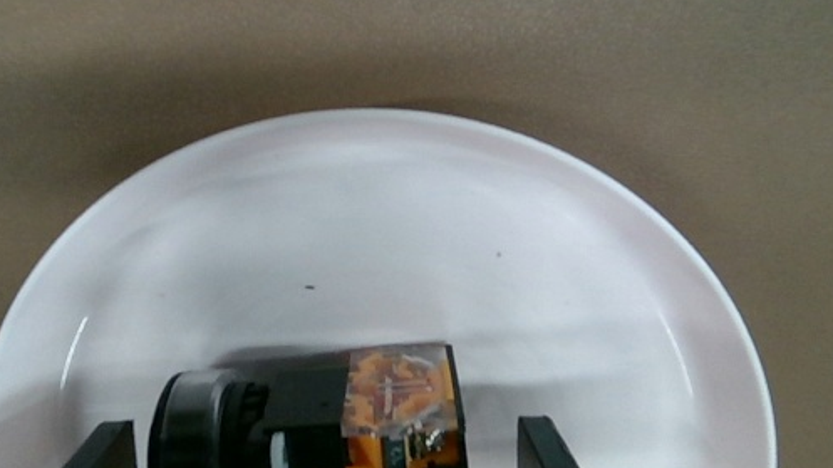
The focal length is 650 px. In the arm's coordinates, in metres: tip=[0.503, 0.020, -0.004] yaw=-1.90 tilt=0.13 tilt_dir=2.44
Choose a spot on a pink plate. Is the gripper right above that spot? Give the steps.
Pink plate: pixel (332, 208)
Where the gripper would land: (326, 430)
Error right in the picture ≈ 0.004 m
Error up in the picture ≈ 0.059 m
Picture right, in the arm's axes = (cos(yaw), sin(yaw)) = (cos(-1.90), sin(-1.90)) = (-0.323, -0.946)
Picture up, in the arm's axes = (-sin(yaw), cos(yaw)) = (0.946, -0.323)
Move = error right × picture right + error up × picture up = 0.004 × (-0.323, -0.946) + 0.059 × (0.946, -0.323) = (0.055, -0.023) m
New position = tip + move = (0.503, 0.020) + (0.055, -0.023) = (0.558, -0.003) m
Distance to move = √(0.055² + (-0.023)²) = 0.060 m
Lined up (within 0.02 m)? 0.060 ≥ 0.02, so no
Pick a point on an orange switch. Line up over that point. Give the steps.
Orange switch: pixel (315, 452)
Where the gripper would land: (326, 430)
Error right in the picture ≈ 0.002 m
Error up in the picture ≈ 0.016 m (measured in the arm's xy plane; from this camera angle, the point appears below the landing spot)
Picture right, in the arm's axes = (cos(yaw), sin(yaw)) = (cos(-1.90), sin(-1.90)) = (-0.323, -0.946)
Picture up, in the arm's axes = (-sin(yaw), cos(yaw)) = (0.946, -0.323)
Move = error right × picture right + error up × picture up = 0.002 × (-0.323, -0.946) + 0.016 × (0.946, -0.323) = (0.014, -0.007) m
New position = tip + move = (0.503, 0.020) + (0.014, -0.007) = (0.517, 0.013) m
Distance to move = √(0.014² + (-0.007)²) = 0.016 m
Lined up to begin with (within 0.02 m)? 0.016 < 0.02, so yes
